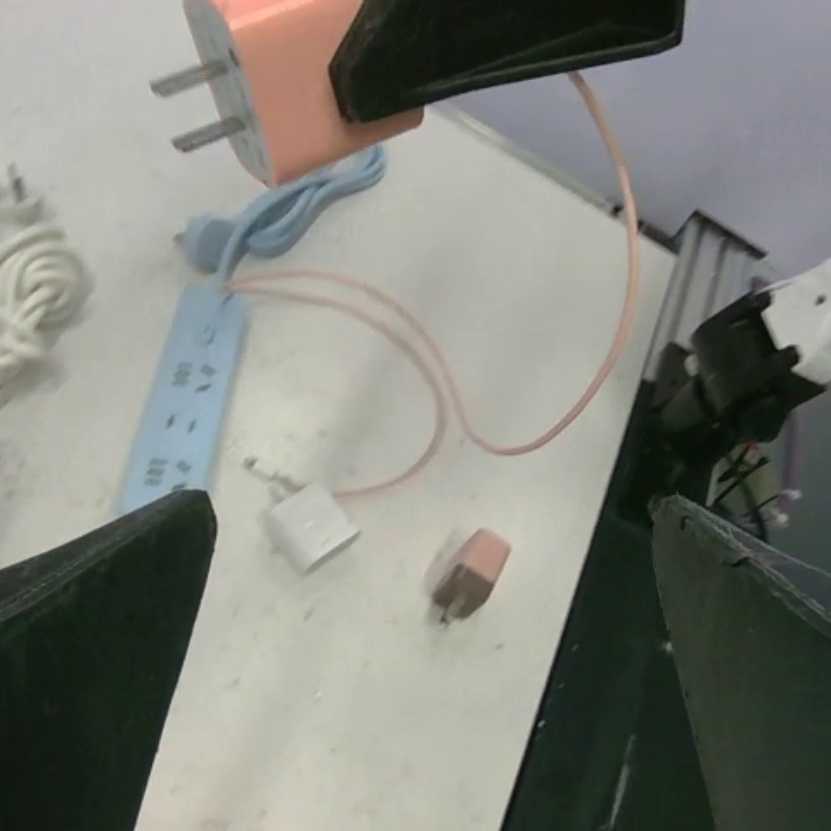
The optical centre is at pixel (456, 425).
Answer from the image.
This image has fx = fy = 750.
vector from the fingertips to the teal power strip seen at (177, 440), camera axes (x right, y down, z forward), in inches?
(-6.4, -0.3, 11.7)

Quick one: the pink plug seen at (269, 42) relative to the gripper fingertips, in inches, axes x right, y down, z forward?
(-1.3, -3.7, 0.0)

